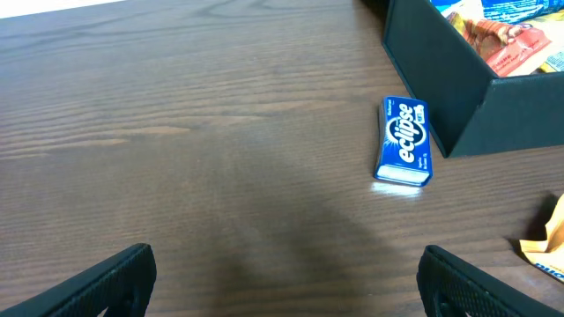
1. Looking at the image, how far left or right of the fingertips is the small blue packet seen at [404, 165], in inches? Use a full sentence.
Measured sideways from the fingers, the position of the small blue packet seen at [404, 165] is 3.5in to the right.
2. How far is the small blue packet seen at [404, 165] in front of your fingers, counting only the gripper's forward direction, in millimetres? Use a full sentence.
In the pointing direction, the distance still to close between the jaws and the small blue packet seen at [404, 165] is 116mm.
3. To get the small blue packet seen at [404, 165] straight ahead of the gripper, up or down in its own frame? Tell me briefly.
Move down.
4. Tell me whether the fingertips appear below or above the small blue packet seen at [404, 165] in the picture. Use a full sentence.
In the picture, the fingertips are below the small blue packet seen at [404, 165].
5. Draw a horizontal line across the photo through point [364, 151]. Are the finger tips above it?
No.
